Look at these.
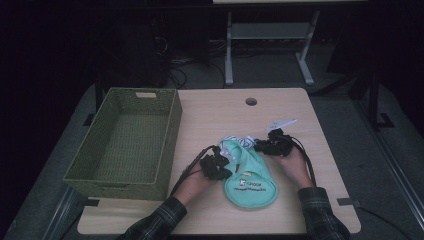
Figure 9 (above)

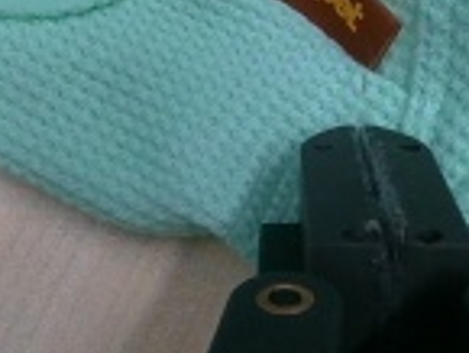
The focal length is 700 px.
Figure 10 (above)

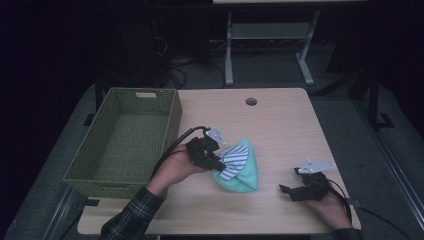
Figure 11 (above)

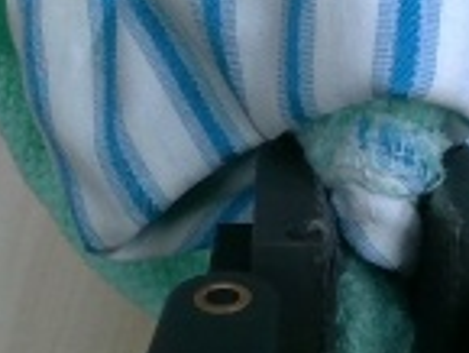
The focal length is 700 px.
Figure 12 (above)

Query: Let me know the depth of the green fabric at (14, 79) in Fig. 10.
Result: Approximately 9.7 centimeters
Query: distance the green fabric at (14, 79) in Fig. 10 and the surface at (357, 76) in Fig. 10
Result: Approximately 4.6 centimeters
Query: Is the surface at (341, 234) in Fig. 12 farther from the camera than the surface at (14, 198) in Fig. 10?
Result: No
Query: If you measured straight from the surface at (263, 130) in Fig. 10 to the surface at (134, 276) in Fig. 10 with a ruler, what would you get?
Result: Approximately 3.6 centimeters
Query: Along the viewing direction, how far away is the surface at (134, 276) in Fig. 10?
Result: Approximately 11.4 centimeters
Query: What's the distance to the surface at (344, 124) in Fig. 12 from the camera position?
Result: Approximately 8.6 centimeters
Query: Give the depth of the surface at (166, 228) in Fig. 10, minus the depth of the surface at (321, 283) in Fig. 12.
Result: 2.9 centimeters
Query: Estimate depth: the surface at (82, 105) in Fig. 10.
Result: Approximately 9.6 centimeters
